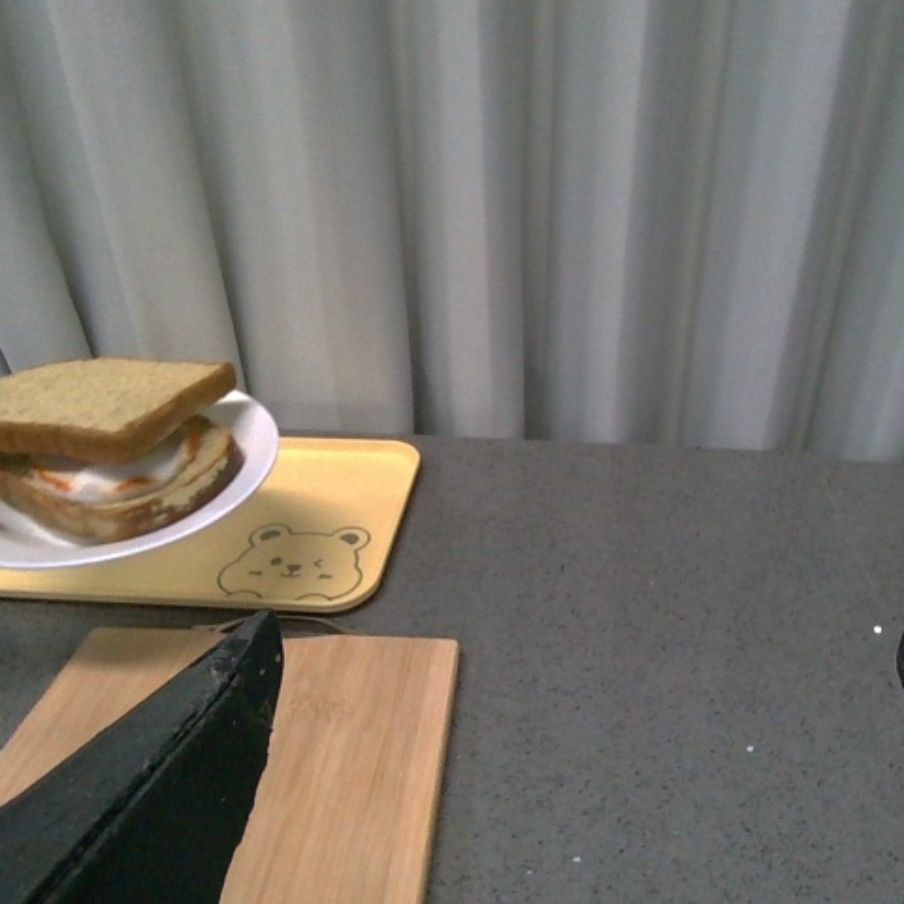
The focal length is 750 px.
Relative to the jaws, the side-to-side position of the plate at [255, 449] is 17 cm to the left.
The remaining forward travel before the fingers are even with the plate at [255, 449] is 34 cm.
